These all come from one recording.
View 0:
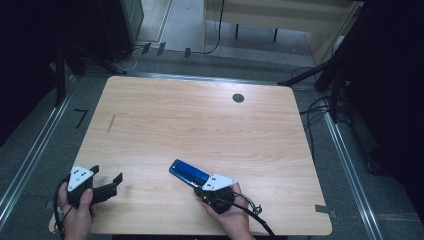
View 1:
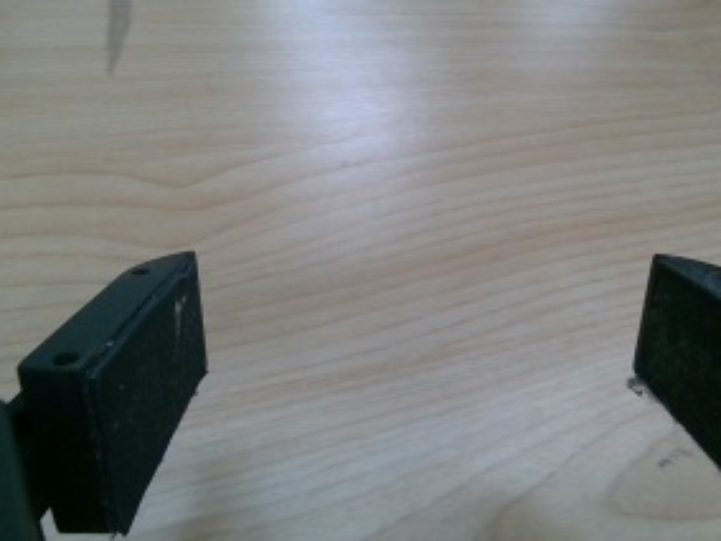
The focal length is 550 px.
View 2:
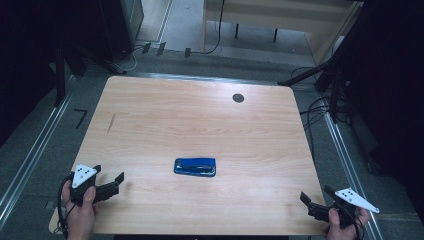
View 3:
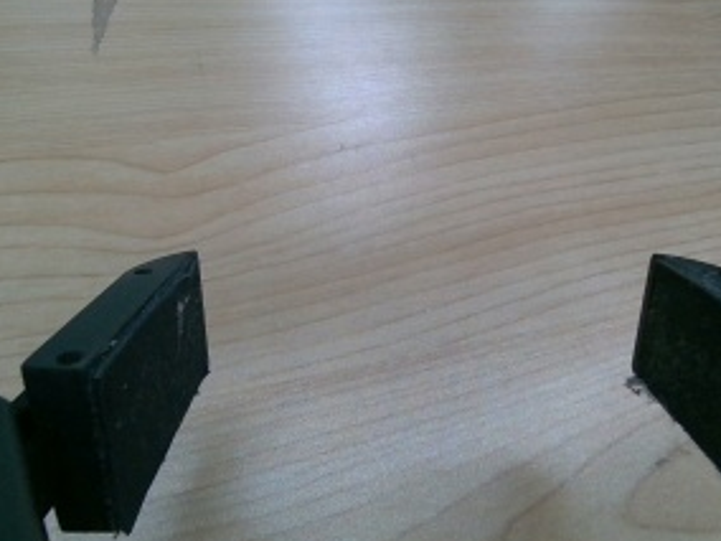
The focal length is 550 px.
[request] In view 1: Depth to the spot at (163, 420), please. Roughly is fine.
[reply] 79 millimetres
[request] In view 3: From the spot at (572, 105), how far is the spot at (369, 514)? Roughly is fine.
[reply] 155 millimetres
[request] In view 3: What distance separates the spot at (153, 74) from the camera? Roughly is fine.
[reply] 183 millimetres
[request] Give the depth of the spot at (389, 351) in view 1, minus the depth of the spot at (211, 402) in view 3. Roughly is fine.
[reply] 21 millimetres
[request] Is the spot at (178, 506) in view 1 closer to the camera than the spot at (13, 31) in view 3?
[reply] yes
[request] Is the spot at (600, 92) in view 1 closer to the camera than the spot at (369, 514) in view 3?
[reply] no
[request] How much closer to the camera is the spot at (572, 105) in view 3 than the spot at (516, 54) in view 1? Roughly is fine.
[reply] 45 millimetres
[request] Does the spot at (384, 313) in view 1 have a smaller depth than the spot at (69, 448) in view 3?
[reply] no
